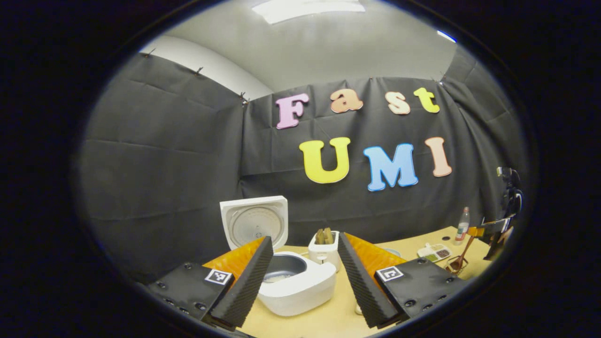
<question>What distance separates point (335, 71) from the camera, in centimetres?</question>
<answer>The depth is 215.6cm.</answer>
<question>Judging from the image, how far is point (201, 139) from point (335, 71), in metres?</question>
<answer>2.621m or so.</answer>
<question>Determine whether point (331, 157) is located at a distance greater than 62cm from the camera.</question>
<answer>yep</answer>
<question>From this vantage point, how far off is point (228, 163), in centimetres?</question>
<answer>Approximately 112.8cm.</answer>
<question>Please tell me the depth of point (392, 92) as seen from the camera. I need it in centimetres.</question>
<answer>90.5cm, roughly.</answer>
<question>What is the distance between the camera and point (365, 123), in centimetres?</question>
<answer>It's 96.9cm away.</answer>
